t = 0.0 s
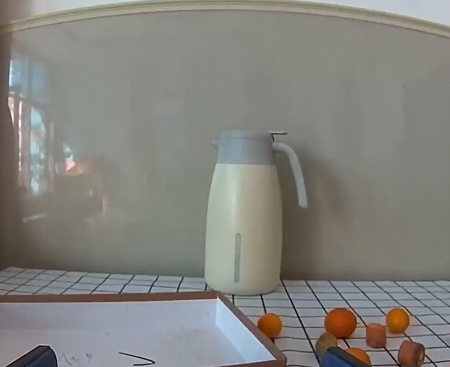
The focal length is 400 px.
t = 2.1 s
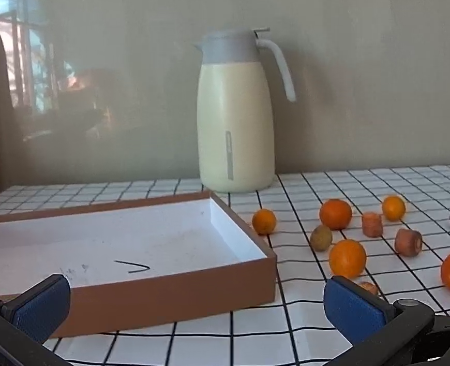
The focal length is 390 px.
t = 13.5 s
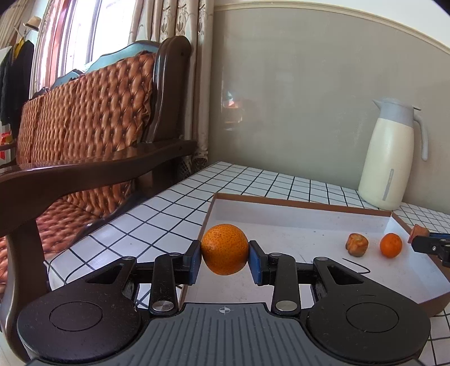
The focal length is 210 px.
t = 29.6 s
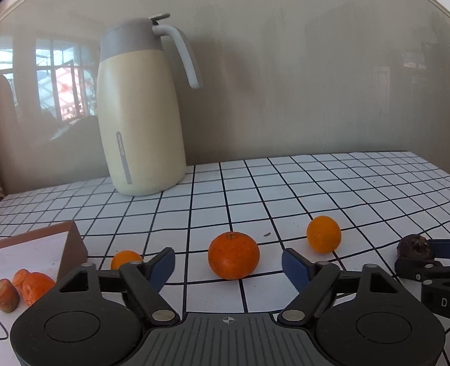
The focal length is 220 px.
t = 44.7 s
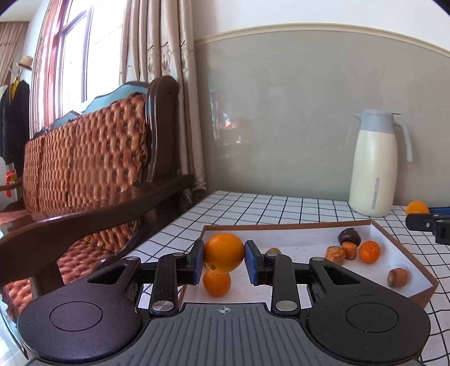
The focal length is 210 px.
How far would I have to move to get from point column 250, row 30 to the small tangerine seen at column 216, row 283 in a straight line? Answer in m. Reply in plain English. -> I get 0.735 metres.
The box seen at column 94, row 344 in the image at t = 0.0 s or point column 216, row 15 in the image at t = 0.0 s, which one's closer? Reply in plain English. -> That would be the box seen at column 94, row 344 in the image at t = 0.0 s.
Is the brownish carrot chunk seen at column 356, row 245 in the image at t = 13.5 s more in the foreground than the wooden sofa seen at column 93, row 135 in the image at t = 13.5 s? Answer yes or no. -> yes
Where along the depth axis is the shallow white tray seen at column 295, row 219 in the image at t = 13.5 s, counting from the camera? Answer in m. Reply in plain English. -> That's 0.319 metres.
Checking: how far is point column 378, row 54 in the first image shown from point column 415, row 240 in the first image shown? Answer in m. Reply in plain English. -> Looks like 0.403 metres.
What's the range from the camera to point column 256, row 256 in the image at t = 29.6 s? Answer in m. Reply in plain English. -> Estimated at 0.172 metres.
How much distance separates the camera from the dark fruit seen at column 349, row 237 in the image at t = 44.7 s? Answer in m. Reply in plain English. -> Roughly 0.318 metres.
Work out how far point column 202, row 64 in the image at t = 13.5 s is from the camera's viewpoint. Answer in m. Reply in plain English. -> It's about 0.568 metres away.
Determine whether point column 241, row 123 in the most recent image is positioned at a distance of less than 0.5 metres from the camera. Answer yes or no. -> no
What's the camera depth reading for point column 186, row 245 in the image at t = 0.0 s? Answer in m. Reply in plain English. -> Around 0.798 metres.
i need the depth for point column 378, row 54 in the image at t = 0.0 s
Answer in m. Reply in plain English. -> Estimated at 0.791 metres.
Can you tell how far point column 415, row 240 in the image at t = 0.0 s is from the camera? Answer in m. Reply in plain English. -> Approximately 0.792 metres.
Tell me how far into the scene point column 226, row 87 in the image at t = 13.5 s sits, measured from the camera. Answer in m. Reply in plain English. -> It's roughly 0.622 metres from the lens.
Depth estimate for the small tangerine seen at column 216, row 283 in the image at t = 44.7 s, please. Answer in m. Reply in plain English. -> Its depth is about 0.249 metres.
